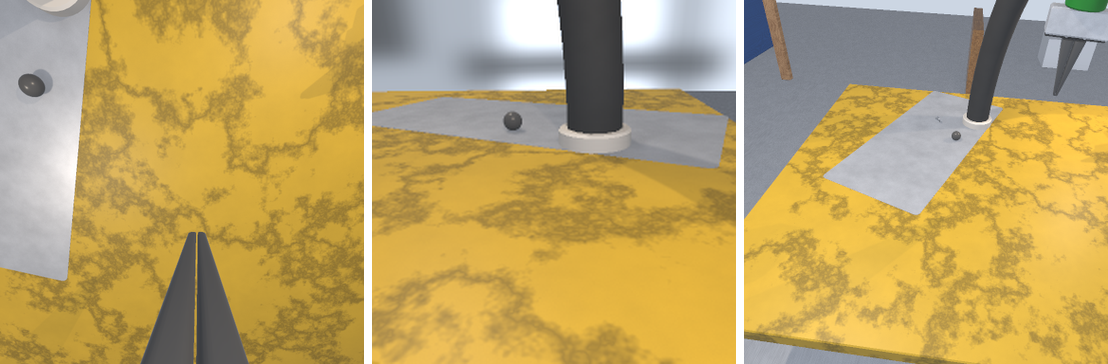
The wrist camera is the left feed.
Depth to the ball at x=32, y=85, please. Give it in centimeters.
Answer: 28.4
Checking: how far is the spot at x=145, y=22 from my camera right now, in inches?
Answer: 10.6
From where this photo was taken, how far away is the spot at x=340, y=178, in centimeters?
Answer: 30.8
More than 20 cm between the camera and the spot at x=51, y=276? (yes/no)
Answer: yes
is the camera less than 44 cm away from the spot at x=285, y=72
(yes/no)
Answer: yes
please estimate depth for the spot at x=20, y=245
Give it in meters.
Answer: 0.402
